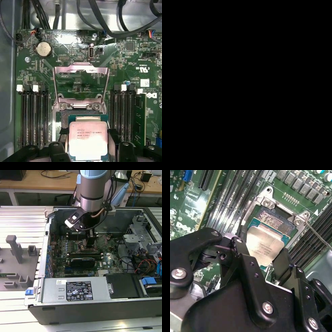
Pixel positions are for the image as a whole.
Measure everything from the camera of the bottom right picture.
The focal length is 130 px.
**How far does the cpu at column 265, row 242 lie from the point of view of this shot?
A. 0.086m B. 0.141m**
B

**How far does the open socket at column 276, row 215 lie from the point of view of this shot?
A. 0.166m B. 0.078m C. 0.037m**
A

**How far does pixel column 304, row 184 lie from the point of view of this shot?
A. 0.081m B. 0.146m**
B

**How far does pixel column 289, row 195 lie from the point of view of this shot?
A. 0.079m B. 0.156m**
B

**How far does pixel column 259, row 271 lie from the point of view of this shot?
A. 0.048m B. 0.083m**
B

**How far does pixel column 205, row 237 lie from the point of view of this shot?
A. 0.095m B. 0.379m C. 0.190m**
A

